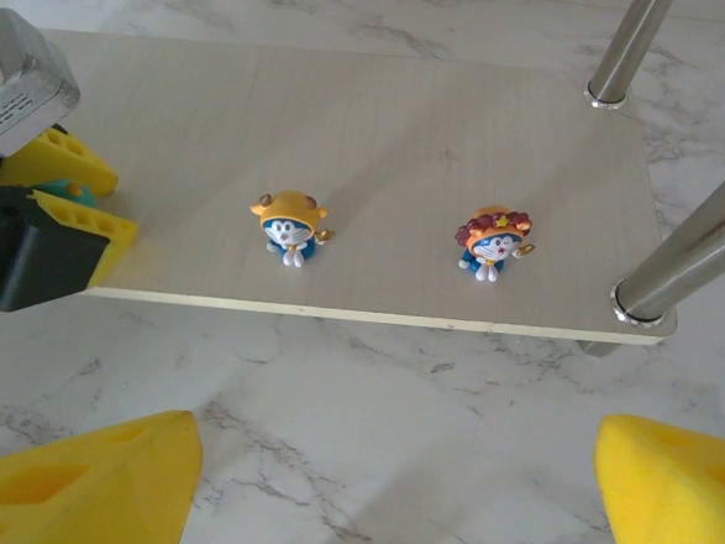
Query: How far away from the viewer does the grey box located at <25, 74> sit? I need it in centimetres. Digits only.
Result: 18.1
Query: To point directly at the grey box located at <25, 74>, which way does the arm need to shift in the wrist camera view, upward or downward?
Result: up
Query: lateral offset of the grey box located at <25, 74> from the gripper fingers? I need it in centimetres.
Result: left 14.1
